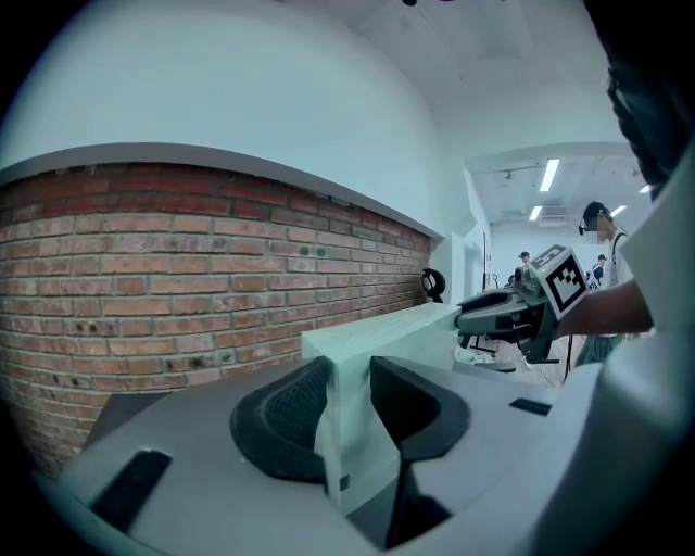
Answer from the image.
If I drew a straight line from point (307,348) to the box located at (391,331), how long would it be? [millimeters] 66 millimeters.
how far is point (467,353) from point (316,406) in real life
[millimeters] 1268 millimeters.
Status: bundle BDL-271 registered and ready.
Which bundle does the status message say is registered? The registered bundle is BDL-271.
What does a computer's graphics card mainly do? Renders images for display
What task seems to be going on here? Gripping and holding a pale object
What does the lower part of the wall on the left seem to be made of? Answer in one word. Brick
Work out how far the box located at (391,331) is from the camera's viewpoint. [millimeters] 126 millimeters.
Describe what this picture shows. A gripper with dark jaws holds a pale, box-like object near a brick wall, with another gripper bearing a black-and-white marker and several people in a bright room on the right.
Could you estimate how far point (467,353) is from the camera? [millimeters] 918 millimeters.
